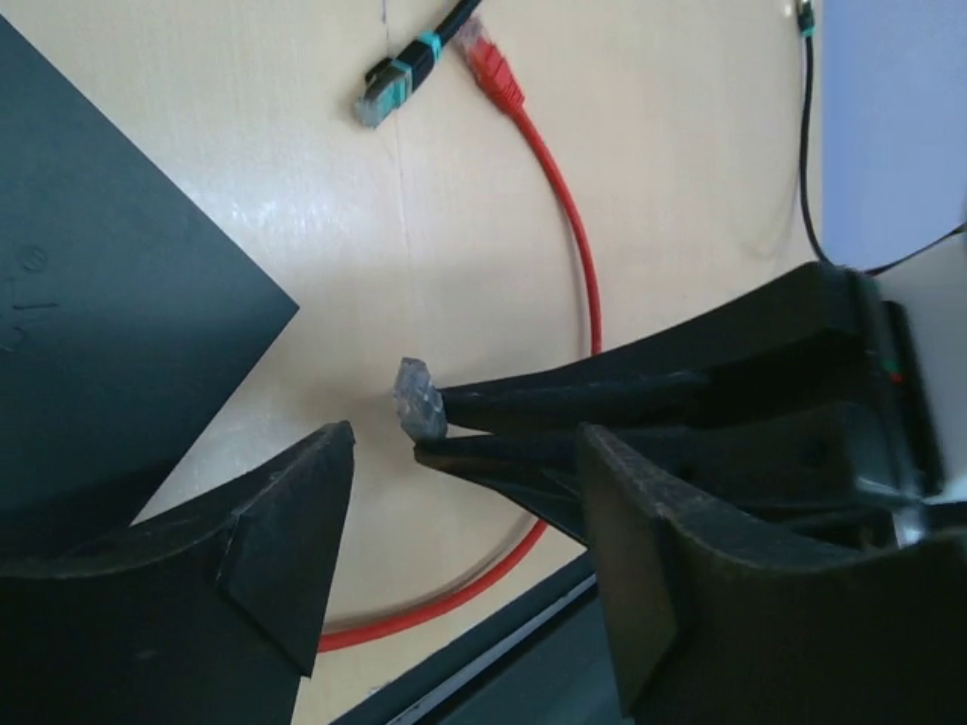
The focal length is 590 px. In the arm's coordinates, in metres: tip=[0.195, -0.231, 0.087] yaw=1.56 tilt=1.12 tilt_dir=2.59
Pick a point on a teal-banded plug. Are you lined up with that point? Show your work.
Teal-banded plug: at (398, 76)
Going straight down, the gripper lands at: (303, 418)
Error right in the image ~ 0.027 m
Error up in the image ~ 0.121 m
Image right, in the arm's axes = (cos(yaw), sin(yaw)) = (cos(1.56), sin(1.56)) = (0.011, 1.000)
Image up, in the arm's axes = (-sin(yaw), cos(yaw)) = (-1.000, 0.011)
Move = error right * image right + error up * image up = 0.027 * (0.011, 1.000) + 0.121 * (-1.000, 0.011) = (-0.121, 0.028) m
Goal = tip + move = (0.195, -0.231) + (-0.121, 0.028) = (0.074, -0.203) m
Distance to move = sqrt((-0.121)**2 + 0.028**2) = 0.124 m
Lined up (within 0.02 m)? 0.124 >= 0.02, so no
